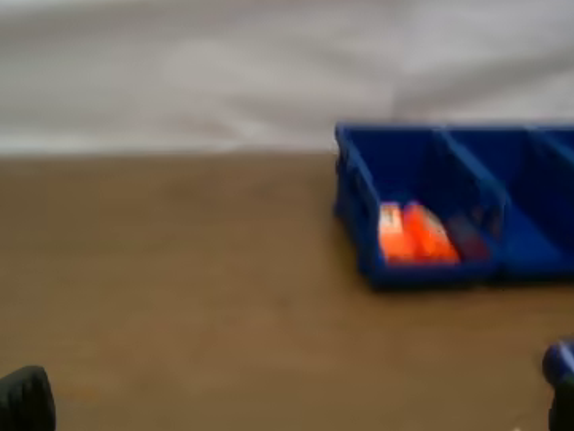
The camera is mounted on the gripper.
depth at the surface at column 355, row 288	40.5 cm
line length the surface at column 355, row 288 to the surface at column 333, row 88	27.2 cm
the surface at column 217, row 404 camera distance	30.7 cm
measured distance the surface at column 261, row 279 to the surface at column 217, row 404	12.3 cm
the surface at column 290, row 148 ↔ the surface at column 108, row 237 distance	25.3 cm
